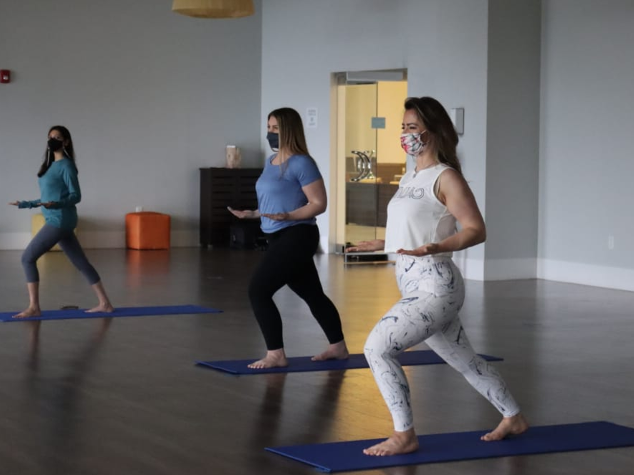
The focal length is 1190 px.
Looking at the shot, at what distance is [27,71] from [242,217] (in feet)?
33.8

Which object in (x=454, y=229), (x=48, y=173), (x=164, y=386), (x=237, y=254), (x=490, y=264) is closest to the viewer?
(x=454, y=229)

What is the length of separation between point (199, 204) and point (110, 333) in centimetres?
940

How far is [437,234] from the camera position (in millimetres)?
5000

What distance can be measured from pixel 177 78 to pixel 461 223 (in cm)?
1325

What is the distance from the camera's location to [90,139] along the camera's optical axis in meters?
17.1

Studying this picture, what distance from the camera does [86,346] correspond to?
316 inches

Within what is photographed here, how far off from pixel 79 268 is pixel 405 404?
5.12 m

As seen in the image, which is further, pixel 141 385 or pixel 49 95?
pixel 49 95

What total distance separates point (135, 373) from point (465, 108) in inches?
287

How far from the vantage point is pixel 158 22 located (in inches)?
687

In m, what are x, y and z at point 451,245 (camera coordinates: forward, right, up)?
(4.82, 0.54, -0.03)

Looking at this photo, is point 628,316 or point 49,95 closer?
point 628,316

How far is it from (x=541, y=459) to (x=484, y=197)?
834 centimetres

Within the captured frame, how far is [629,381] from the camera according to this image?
711cm

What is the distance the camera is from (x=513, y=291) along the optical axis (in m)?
12.2

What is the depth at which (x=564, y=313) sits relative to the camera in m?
10.5

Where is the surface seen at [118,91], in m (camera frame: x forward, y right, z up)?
(17.27, -2.89, 2.13)

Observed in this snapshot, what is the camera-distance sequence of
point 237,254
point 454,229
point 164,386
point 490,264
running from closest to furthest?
1. point 454,229
2. point 164,386
3. point 490,264
4. point 237,254

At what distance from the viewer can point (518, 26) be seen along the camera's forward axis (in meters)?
13.3

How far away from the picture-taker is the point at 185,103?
1782cm

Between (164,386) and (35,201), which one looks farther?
(35,201)

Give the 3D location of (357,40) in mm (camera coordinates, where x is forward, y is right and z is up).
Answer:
(15789, 535, 2622)
